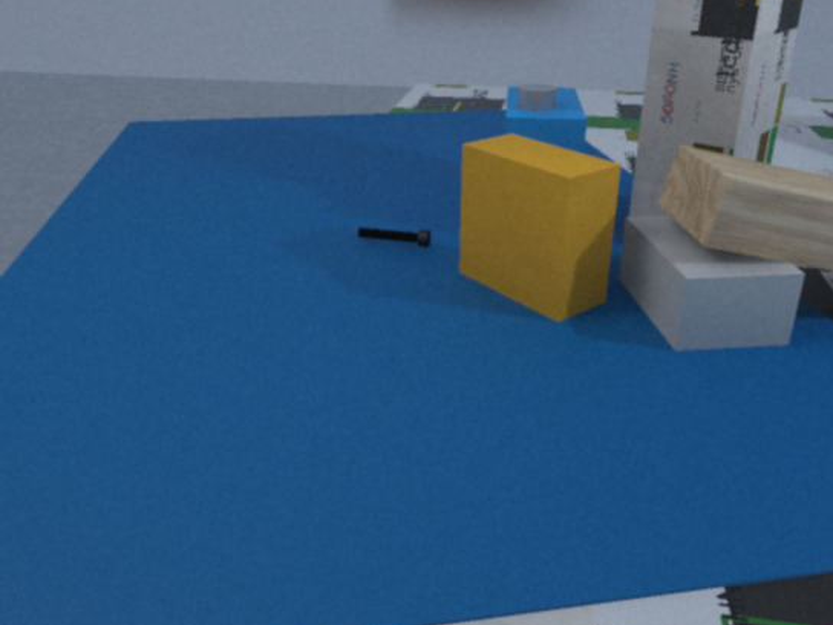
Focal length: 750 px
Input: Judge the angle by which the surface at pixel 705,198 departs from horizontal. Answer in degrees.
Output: 77 deg.
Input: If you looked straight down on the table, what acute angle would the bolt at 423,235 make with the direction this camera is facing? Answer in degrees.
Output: 76 deg.
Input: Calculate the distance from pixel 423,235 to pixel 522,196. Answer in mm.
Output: 87mm.
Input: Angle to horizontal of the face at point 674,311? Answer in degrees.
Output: 89 deg.
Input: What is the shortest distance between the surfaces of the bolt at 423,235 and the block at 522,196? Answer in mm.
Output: 32mm.
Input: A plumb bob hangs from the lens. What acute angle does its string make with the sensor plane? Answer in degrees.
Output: 28 deg.
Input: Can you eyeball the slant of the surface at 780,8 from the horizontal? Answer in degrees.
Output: 90 deg.
